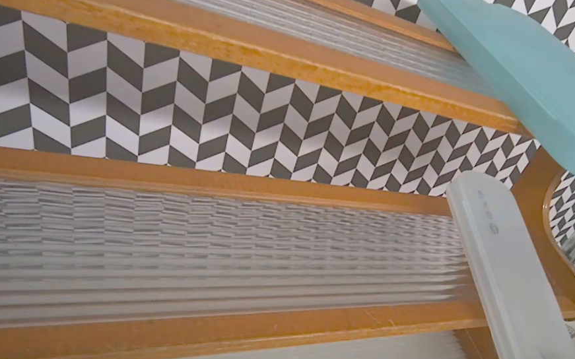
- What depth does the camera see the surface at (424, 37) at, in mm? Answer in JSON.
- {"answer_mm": 300}
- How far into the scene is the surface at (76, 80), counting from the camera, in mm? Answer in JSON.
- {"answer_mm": 391}
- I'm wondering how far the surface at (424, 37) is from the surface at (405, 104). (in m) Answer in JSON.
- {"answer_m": 0.098}
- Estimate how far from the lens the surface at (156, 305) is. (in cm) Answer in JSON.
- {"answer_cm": 25.3}
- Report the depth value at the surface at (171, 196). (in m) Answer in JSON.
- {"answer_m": 0.321}
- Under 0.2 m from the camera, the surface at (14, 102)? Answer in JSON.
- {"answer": false}
